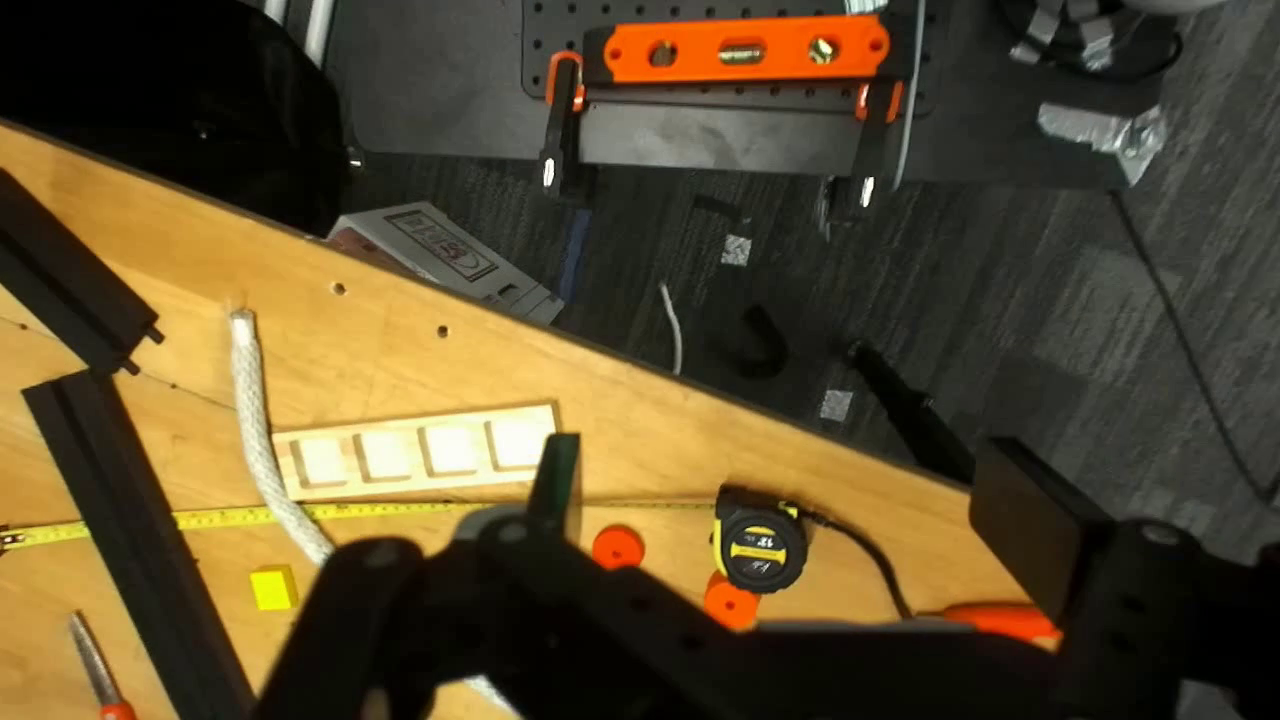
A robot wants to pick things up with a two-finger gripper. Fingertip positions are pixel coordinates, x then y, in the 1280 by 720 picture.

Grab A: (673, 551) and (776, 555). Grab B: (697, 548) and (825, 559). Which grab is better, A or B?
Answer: B

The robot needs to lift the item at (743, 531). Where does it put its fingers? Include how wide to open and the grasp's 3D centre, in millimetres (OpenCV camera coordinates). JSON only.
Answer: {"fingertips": [[709, 537], [815, 538]], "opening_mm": 73, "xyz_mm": [83, 120, 509]}

